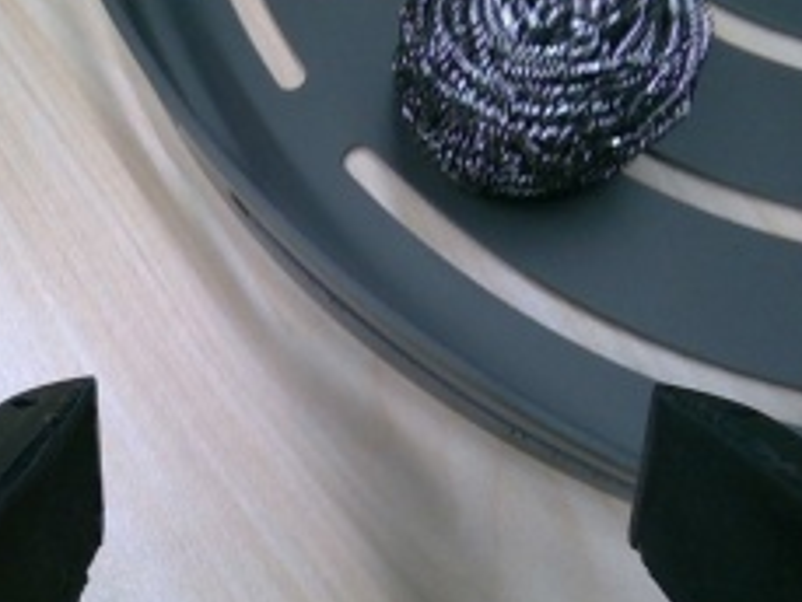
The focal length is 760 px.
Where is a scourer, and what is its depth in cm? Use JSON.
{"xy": [558, 68], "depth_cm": 13.8}
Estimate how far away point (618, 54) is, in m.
0.137
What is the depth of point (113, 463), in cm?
17.5
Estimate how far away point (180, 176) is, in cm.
18.4
